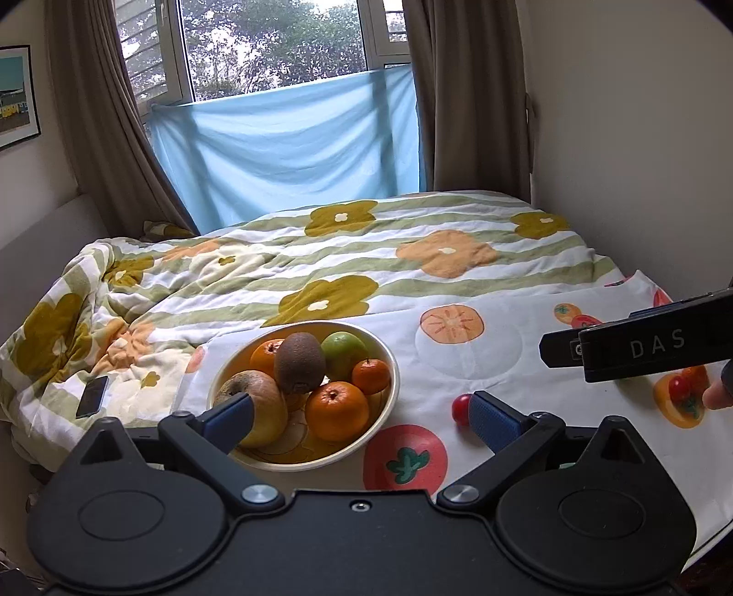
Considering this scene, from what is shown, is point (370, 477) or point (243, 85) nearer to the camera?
point (370, 477)

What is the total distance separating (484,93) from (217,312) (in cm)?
139.9

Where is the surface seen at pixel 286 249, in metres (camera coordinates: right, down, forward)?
(-0.255, -0.236, 1.128)

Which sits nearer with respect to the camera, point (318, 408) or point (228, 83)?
point (318, 408)

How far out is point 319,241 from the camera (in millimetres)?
1131

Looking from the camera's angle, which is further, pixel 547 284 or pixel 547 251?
pixel 547 251

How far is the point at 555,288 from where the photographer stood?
0.740 m

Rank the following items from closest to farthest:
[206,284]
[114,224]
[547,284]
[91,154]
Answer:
[547,284], [206,284], [91,154], [114,224]

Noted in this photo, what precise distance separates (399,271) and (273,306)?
34.1 centimetres

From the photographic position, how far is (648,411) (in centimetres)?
26.4

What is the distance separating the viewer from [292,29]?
113.1 cm

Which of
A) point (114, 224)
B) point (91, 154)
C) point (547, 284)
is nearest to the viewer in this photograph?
point (547, 284)

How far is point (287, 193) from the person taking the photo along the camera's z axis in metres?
1.570

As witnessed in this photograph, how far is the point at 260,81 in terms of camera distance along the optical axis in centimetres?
126.8

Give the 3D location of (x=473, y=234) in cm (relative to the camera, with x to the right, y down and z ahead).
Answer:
(35.7, -26.5, 102.0)

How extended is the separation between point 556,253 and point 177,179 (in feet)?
5.512

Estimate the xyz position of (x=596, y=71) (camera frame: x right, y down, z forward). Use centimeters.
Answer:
(79.0, -83.0, 70.7)

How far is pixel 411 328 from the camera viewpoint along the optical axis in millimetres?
432

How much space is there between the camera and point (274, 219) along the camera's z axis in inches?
51.01

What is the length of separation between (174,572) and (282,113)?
168.1 centimetres

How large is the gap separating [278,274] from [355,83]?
102.3 centimetres

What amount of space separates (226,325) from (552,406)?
2.457ft

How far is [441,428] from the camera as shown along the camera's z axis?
0.308 meters
